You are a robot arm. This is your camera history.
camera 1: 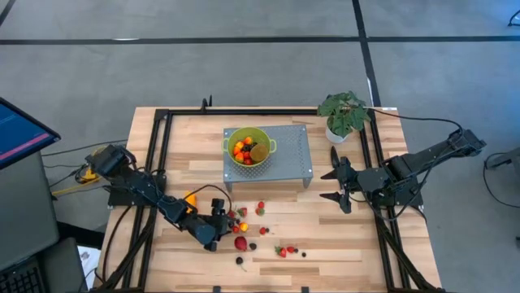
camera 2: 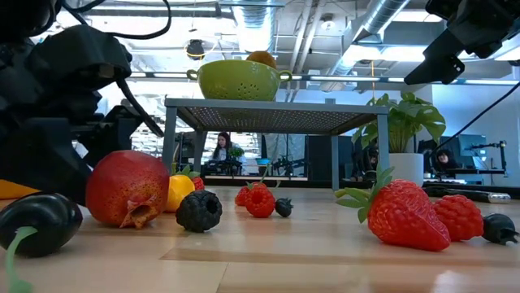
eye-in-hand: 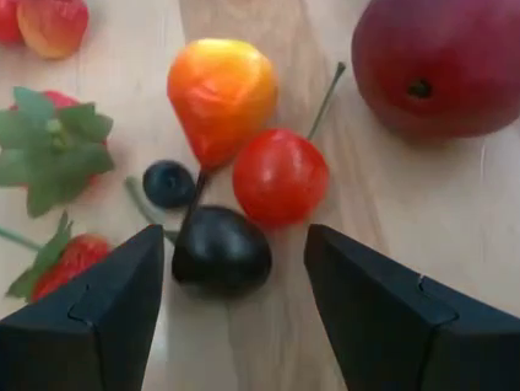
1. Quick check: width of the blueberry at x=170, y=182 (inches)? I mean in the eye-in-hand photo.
~0.6in.
